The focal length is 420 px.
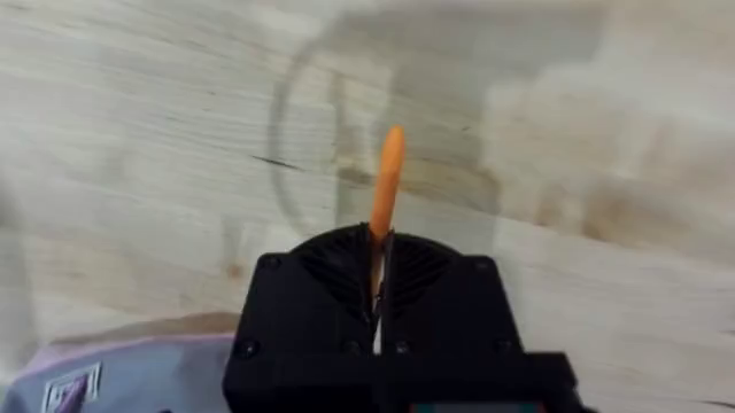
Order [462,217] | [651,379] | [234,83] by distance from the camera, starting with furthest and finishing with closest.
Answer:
[651,379], [462,217], [234,83]

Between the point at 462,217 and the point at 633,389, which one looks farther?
the point at 633,389

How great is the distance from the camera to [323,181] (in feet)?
0.940

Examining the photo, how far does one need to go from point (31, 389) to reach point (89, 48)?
0.737 feet

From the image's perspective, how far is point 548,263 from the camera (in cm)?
30.6

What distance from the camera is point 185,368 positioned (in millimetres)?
276

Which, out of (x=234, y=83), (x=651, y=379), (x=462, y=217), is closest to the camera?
(x=234, y=83)

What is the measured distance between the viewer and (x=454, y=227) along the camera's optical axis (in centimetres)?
29.7

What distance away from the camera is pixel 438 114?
275mm

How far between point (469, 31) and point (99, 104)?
240 millimetres

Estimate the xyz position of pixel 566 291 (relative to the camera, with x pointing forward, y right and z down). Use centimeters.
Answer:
(31.2, 14.4, 6.8)

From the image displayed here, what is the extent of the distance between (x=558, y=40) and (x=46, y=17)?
316 mm

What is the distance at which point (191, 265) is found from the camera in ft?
0.990

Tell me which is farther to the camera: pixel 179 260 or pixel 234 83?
pixel 179 260

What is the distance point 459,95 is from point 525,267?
13.4 cm

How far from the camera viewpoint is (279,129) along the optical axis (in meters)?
0.276

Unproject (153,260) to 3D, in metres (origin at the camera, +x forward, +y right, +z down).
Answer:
(0.300, -0.157, 0.043)

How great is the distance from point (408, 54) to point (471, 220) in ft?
0.396

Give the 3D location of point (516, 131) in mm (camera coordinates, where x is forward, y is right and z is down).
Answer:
(279, 96, -46)

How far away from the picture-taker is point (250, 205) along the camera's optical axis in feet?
0.953

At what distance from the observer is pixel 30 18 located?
0.837 ft

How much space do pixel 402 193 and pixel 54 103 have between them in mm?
233
